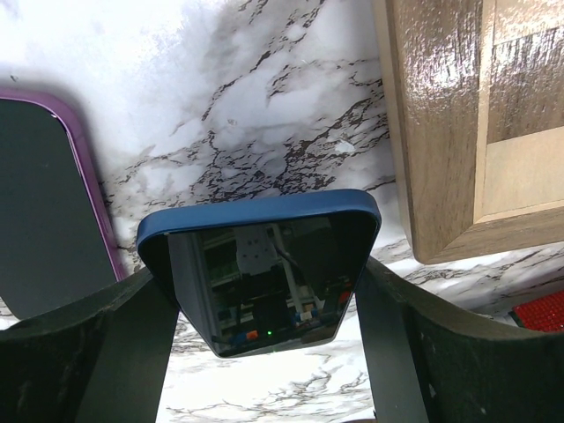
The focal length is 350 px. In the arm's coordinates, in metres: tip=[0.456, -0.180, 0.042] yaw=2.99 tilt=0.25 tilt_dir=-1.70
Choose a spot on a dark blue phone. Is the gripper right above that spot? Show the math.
Dark blue phone: at (262, 269)
Going straight down, the gripper lands at: (269, 259)
Offset right in the picture ~ -0.001 m
Offset up in the picture ~ 0.021 m, after correcting for the viewing angle (in raw pixels, the point is below the landing spot)
Picture right, in the arm's axes = (cos(yaw), sin(yaw)) = (cos(2.99), sin(2.99)) = (-0.989, 0.151)
Picture up, in the arm's axes = (-sin(yaw), cos(yaw)) = (-0.151, -0.989)
Move = offset right * picture right + offset up * picture up = -0.001 * (-0.989, 0.151) + 0.021 * (-0.151, -0.989) = (-0.002, -0.021) m
Goal = tip + move = (0.456, -0.180) + (-0.002, -0.021) = (0.454, -0.201) m
Length of the move = sqrt((-0.002)**2 + (-0.021)**2) = 0.021 m
Lined up (within 0.02 m)? 0.021 >= 0.02, so no
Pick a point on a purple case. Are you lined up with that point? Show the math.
Purple case: at (44, 221)
Going straight down, the gripper lands at: (269, 259)
Offset right in the picture ~ -0.101 m
Offset up in the picture ~ 0.011 m
Picture right, in the arm's axes = (cos(yaw), sin(yaw)) = (cos(2.99), sin(2.99)) = (-0.989, 0.151)
Picture up, in the arm's axes = (-sin(yaw), cos(yaw)) = (-0.151, -0.989)
Move = offset right * picture right + offset up * picture up = -0.101 * (-0.989, 0.151) + 0.011 * (-0.151, -0.989) = (0.098, -0.026) m
Goal = tip + move = (0.456, -0.180) + (0.098, -0.026) = (0.554, -0.206) m
Length of the move = sqrt(0.098**2 + (-0.026)**2) = 0.101 m
Lined up (within 0.02 m)? 0.101 >= 0.02, so no
